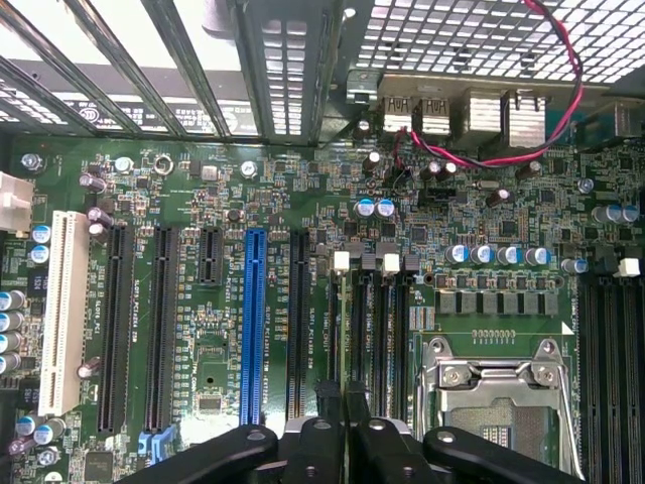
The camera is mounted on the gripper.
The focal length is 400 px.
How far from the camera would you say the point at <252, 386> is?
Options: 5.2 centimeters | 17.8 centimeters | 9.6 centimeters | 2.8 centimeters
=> 17.8 centimeters
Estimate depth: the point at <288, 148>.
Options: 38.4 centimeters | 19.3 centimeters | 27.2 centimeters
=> 19.3 centimeters
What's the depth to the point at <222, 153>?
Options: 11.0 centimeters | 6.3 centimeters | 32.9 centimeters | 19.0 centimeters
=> 19.0 centimeters
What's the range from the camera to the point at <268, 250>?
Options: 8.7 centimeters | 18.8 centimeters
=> 18.8 centimeters
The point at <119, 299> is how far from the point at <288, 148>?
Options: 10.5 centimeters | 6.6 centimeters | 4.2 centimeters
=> 10.5 centimeters
